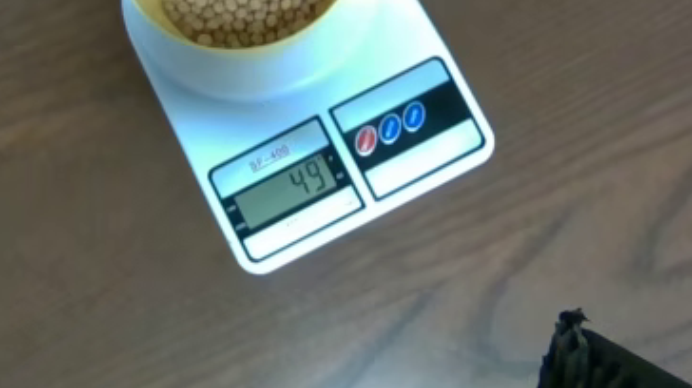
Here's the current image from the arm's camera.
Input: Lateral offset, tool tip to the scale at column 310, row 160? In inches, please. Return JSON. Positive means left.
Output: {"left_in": -1.1}
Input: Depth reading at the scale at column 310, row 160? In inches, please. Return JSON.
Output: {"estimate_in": 12.9}
